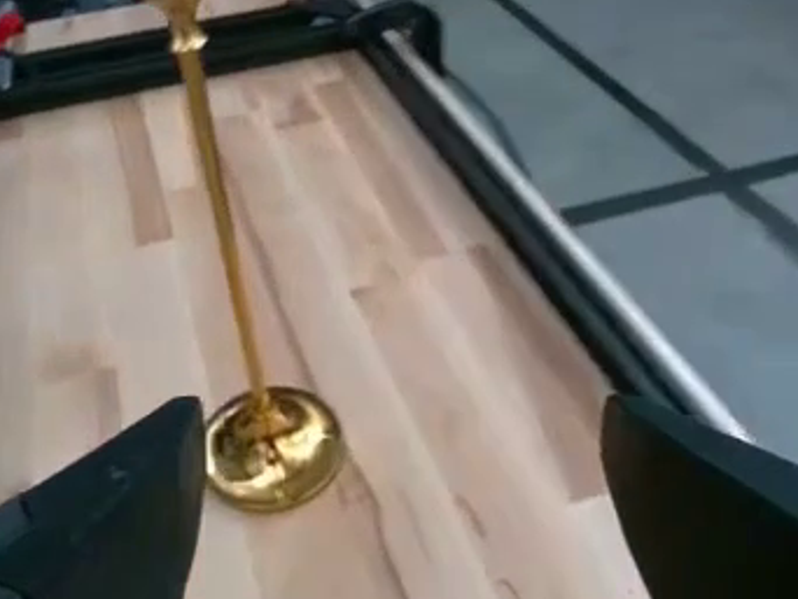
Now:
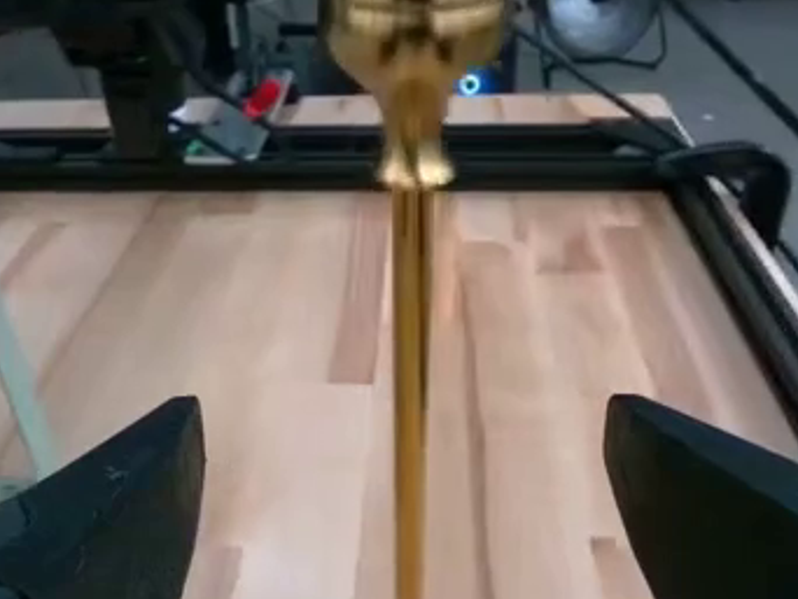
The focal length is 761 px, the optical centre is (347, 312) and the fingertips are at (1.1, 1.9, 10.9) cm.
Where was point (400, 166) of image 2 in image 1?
[186, 52]
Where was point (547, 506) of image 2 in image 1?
[317, 279]
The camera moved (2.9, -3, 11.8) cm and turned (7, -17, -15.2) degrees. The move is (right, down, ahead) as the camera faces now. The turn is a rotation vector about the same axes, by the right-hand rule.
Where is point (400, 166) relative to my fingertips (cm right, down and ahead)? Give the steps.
Same point in image 1: (186, 52)
Lens distortion: small
Without the rotation = (186, 52) rotated by (-7, 17, 15.2) degrees = (472, 151)
Shift in x = 472 - 400 = 72 px
Pixels from centre = 472 - 347 = 125 px
Depth = (focal length × move right - pixels from centre × move ahead) / shift = (761 × 2.9 - 125 × 11.8) / 72 = (2206.9 - 1475) / 72 = 731.9 / 72 = 10.2 cm
Right of the camera = (x - centre x) × depth / focal length = (400 - 347) × 10.2 / 761 = 0.7 cm
Down from the camera = (y - centre y) × depth / focal length = (166 - 312) × 10.2 / 761 = -2.0 cm
Offset = (right, down, depth) - fingertips = (0.7, -2.0, 10.2) - (1.1, 1.9, 10.9) = (-0.4, -3.9, -0.7) cm
If I closed now, would that point be between the fingertips? no
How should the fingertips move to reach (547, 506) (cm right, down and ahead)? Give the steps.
Same point in image 1: (317, 279)
Lens distortion: small
Without the rotation = (317, 279) rotated by (-7, 17, 15.2) degrees = (543, 396)
Shift in y = 396 - 506 = -110 px
Pixels from centre = 396 - 312 = 84 px
Depth = (focal length × move down - pixels from centre × move ahead) / shift = (761 × (-3) - 84 × 11.8) / (-110) = (-2283 - 991.2) / (-110) = -3274.2 / (-110) = 29.8 cm
Right of the camera = (x - centre x) × depth / focal length = (547 - 347) × 29.8 / 761 = 7.8 cm
Down from the camera = (y - centre y) × depth / focal length = (506 - 312) × 29.8 / 761 = 7.6 cm
Offset = (right, down, depth) - fingertips = (7.8, 7.6, 29.8) - (1.1, 1.9, 10.9) = (6.7, 5.7, 18.9) cm
If I closed now, would that point be between the fingertips? no
